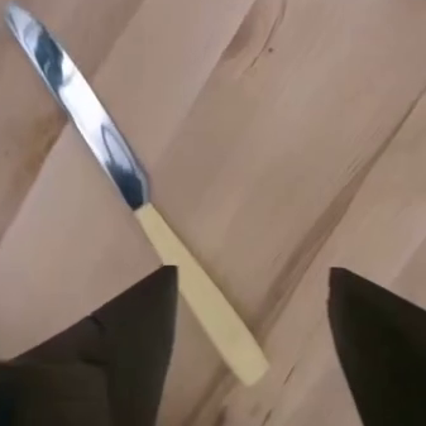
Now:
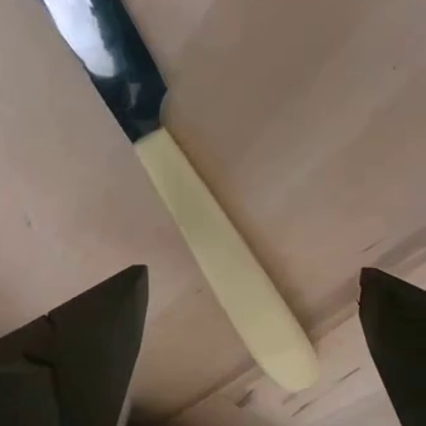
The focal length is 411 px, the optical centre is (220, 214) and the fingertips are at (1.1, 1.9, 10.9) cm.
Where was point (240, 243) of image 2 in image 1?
[200, 269]
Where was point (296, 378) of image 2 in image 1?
[252, 367]
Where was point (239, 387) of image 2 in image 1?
[217, 404]
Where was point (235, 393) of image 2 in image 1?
[212, 415]
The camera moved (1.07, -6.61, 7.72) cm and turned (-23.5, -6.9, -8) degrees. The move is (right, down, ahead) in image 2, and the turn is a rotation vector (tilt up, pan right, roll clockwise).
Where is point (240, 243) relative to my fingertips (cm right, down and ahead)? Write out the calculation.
Match in image 1: (200, 269)
Lens distortion: small
Corrected for the turn = (200, 269) rotated by (23.5, 6.9, 8) degrees = (255, 98)
Parallax in y = 98 − 243 = -145 px
Pixels from centre = 98 − 214 = -116 px
Depth = (focal length × move down − pixels from centre × move ahead) / parallax = (411 × (-6.61) − (-116) × 7.72) / (-145) = (-2716.71 − (-895.52)) / (-145) = -1821.19 / (-145) = 12.6 cm
Right of the camera = (x − centre x) × depth / focal length = (240 − 220) × 12.6 / 411 = 0.6 cm
Down from the camera = (y − centre y) × depth / focal length = (243 − 214) × 12.6 / 411 = 0.9 cm
From the fingertips = (right, down, depth) − fingertips = (0.6, 0.9, 12.6) − (1.1, 1.9, 10.9) = (-0.5, -1.0, 1.7) cm
Between the fingers? no
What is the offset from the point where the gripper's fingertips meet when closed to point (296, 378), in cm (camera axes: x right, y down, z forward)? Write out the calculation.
Match in image 1: (252, 367)
Lens distortion: small
Corrected for the turn = (252, 367) rotated by (23.5, 6.9, 8) degrees = (290, 199)
Parallax in y = 199 − 378 = -179 px
Pixels from centre = 199 − 214 = -15 px
Depth = (focal length × move down − pixels from centre × move ahead) / parallax = (411 × (-6.61) − (-15) × 7.72) / (-179) = (-2716.71 − (-115.8)) / (-179) = -2600.91 / (-179) = 14.5 cm
Right of the camera = (x − centre x) × depth / focal length = (296 − 220) × 14.5 / 411 = 2.7 cm
Down from the camera = (y − centre y) × depth / focal length = (378 − 214) × 14.5 / 411 = 5.8 cm
From the fingertips = (right, down, depth) − fingertips = (2.7, 5.8, 14.5) − (1.1, 1.9, 10.9) = (1.6, 3.9, 3.6) cm
Between the fingers? no
